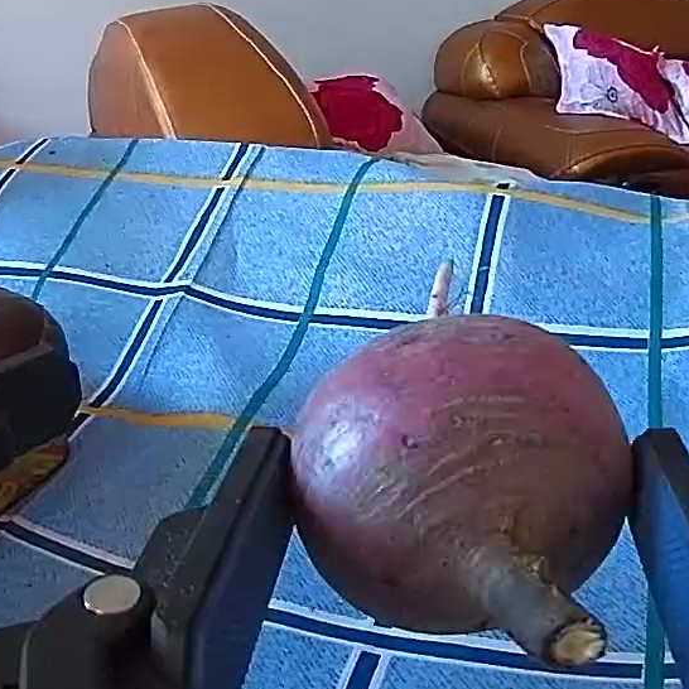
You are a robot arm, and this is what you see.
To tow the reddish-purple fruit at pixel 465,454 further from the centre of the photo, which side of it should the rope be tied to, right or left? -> right
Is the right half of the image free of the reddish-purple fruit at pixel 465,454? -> no
